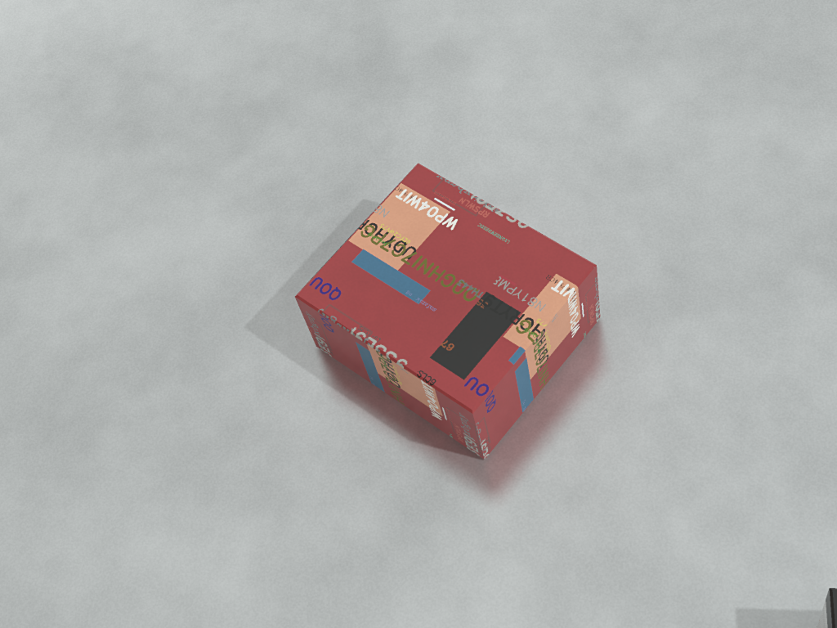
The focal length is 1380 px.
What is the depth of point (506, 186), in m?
0.546
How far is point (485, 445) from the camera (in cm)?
48.0
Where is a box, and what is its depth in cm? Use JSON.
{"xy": [452, 307], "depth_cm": 47.6}
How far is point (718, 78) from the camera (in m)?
0.557
